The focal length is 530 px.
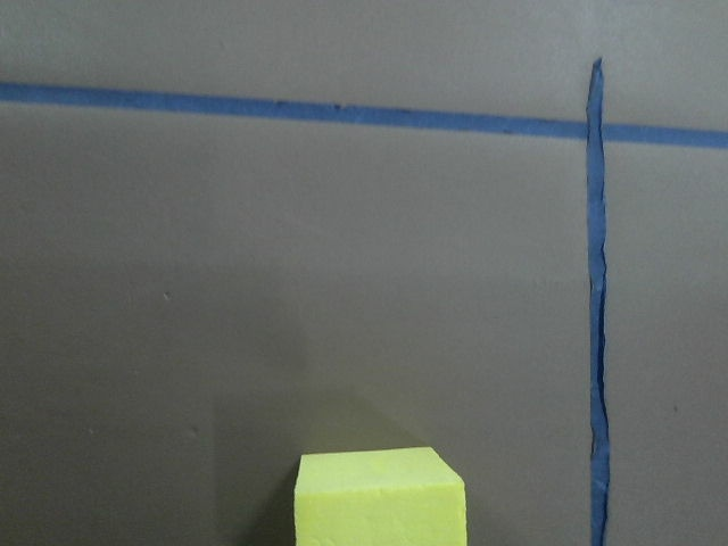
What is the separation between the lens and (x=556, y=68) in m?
0.281

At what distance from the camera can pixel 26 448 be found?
0.239 metres

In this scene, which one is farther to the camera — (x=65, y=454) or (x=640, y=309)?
(x=640, y=309)

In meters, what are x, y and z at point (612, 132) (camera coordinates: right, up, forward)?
(0.131, 0.076, 0.280)

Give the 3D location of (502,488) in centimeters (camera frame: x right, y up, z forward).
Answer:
(6.6, -10.2, 25.5)

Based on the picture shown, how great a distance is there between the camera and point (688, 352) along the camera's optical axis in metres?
0.270

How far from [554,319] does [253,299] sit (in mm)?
150

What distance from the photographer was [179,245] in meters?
0.255

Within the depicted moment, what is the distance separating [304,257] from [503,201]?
0.105 metres

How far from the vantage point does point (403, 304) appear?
26.1 cm

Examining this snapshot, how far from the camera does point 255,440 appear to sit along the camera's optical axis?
248mm

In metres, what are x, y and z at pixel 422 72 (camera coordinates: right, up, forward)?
(0.030, 0.106, 0.275)

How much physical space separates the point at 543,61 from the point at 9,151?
0.272 meters

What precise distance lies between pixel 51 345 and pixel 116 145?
0.100 metres

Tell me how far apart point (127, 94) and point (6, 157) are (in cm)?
6.5

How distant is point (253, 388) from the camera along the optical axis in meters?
0.250

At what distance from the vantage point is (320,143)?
10.47 inches

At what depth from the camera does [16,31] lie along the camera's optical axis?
10.21 inches

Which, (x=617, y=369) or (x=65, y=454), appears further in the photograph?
(x=617, y=369)

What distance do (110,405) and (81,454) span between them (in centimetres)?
2.5

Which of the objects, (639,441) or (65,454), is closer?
(65,454)
